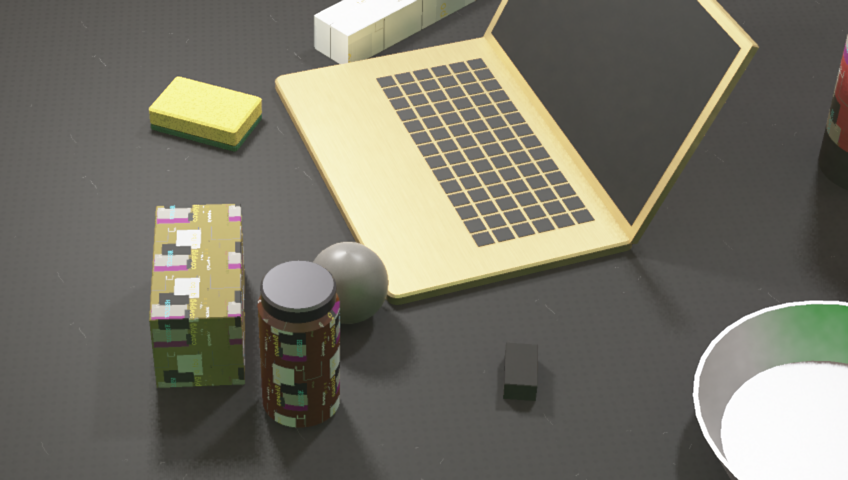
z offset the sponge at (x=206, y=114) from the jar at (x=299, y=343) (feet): 1.1
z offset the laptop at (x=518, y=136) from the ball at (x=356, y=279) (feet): 0.7
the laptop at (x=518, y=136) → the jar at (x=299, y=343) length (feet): 1.4
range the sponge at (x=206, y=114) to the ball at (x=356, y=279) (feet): 1.0
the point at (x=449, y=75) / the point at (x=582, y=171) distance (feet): 0.6
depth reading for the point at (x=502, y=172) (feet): 4.8
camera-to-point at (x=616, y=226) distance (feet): 4.7
